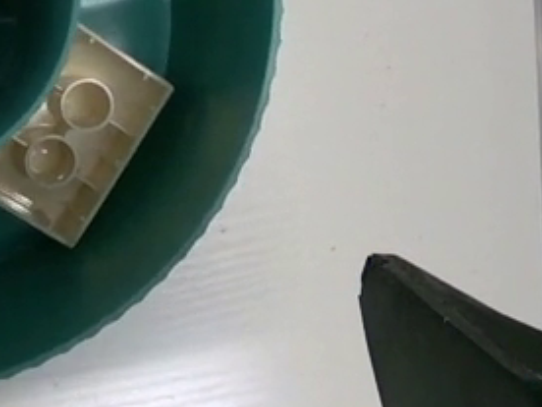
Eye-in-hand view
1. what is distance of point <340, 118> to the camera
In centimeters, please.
26.4 cm
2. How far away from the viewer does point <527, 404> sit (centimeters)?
9.1 cm
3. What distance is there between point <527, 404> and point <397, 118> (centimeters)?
19.0 cm
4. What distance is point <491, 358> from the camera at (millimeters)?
99 mm
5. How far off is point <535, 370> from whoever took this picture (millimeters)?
95 mm
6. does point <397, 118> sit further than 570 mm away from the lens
No
